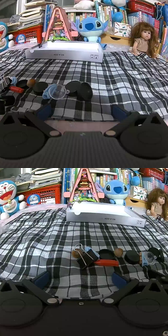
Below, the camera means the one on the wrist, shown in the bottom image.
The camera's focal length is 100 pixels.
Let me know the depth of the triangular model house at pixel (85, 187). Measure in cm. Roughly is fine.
Around 43 centimetres

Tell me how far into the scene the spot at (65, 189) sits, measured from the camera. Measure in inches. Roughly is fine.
Around 20 inches

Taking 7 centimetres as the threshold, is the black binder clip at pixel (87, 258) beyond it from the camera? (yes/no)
Yes

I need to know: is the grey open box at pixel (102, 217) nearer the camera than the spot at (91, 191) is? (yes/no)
Yes

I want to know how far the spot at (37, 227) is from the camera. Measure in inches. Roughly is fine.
Around 11 inches

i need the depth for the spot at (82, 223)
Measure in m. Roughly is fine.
Around 0.30 metres

